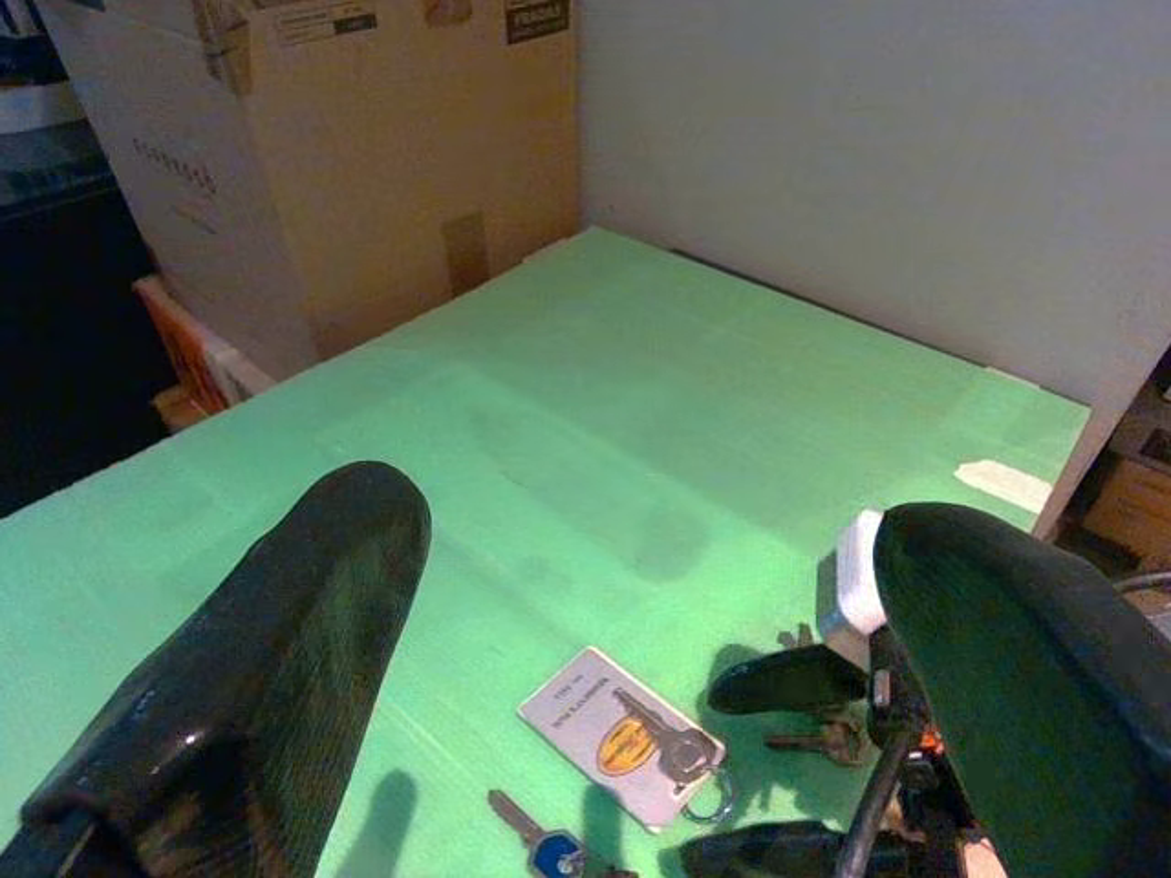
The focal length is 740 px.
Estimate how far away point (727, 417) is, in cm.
50.8
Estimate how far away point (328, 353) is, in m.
0.601
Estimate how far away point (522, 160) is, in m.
0.666
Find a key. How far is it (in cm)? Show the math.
Location: (685, 749)
Edges: (618, 688), (704, 773)
Span in pixels = sqrt((704 - 618)^2 + (773 - 688)^2) = 121 px
Actual span ≈ 5.3 cm
Depth = focal length * actual span / span in pixels = 740 * 5.3 / 121 = 32.4 cm
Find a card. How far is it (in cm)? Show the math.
Location: (608, 723)
Edges: (556, 674), (694, 794)
Span in pixels = sqrt((694 - 556)^2 + (794 - 674)^2) = 183 px
Actual span ≈ 8.2 cm
Depth = focal length * actual span / span in pixels = 740 * 8.2 / 183 = 33.2 cm
